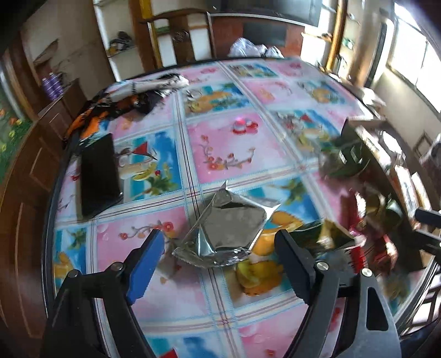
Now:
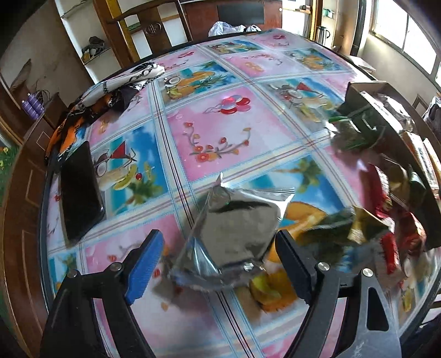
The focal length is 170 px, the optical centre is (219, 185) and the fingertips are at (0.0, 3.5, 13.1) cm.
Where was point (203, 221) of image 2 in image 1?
[207, 214]
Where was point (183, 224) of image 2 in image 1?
[191, 216]
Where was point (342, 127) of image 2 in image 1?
[332, 157]
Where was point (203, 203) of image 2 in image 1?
[209, 201]
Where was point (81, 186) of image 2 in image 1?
[101, 172]
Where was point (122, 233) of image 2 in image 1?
[136, 217]
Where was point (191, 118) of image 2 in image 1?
[207, 132]
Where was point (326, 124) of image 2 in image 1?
[318, 153]
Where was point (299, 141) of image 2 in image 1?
[292, 164]
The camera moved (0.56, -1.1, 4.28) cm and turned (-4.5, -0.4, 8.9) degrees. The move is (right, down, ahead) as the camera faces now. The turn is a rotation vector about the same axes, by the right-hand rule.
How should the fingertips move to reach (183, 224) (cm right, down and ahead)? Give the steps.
Match in image 1: (191, 216)
Lens distortion: small
Corrected for the turn = (191, 216) rotated by (4.5, 0.4, -8.9) degrees = (197, 206)
Disparity in y = 206 - 224 = -18 px
Pixels from centre = 206 - 185 = 21 px
Depth = (focal length * move down - pixels from centre * move ahead) / disparity = (170 * (-1.1) - 21 * 4.28) / (-18) = (-187 - 89.88) / (-18) = -276.88 / (-18) = 15.4 cm
Right of the camera: about -3.4 cm
Down from the camera: about 3.7 cm
Offset = (right, down, depth) - fingertips = (-3.4, 3.7, 15.4) - (0.0, 3.5, 13.1) = (-3.4, 0.2, 2.3) cm
Between the fingers? no
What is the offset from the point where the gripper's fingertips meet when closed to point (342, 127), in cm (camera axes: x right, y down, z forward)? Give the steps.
Match in image 1: (332, 157)
Lens distortion: too large to triangulate
Estimated depth: about 16.0 cm
Right of the camera: about 15.2 cm
Down from the camera: about -7.2 cm
Offset = (right, down, depth) - fingertips = (15.2, -7.2, 16.0) - (0.0, 3.5, 13.1) = (15.2, -10.7, 2.9) cm
Between the fingers? no
